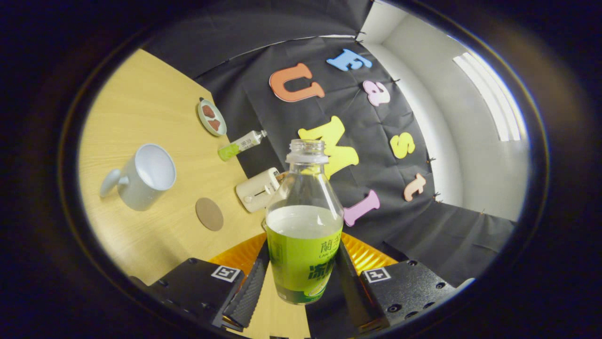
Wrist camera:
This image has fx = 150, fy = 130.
I need the actual distance from the bottle seen at (x=304, y=221) to the spot at pixel (x=400, y=232), not the on-screen one.
117 cm
Can you measure the spot at pixel (x=381, y=119) to the spot at pixel (x=319, y=80)?
51 cm
Determine the distance from the spot at pixel (x=200, y=165) to the spot at pixel (x=320, y=282).
48 cm
From the camera, how far is the bottle seen at (x=304, y=221)?
10 cm
Can you tell me whether the spot at pixel (x=295, y=154) or the spot at pixel (x=319, y=80) is closer to the camera?
The spot at pixel (x=295, y=154)
Between the spot at pixel (x=320, y=282) and the spot at pixel (x=400, y=232), which is at greater depth?
The spot at pixel (x=400, y=232)
Work out whether the spot at pixel (x=381, y=119) or the spot at pixel (x=325, y=193) is the more distant one.
The spot at pixel (x=381, y=119)
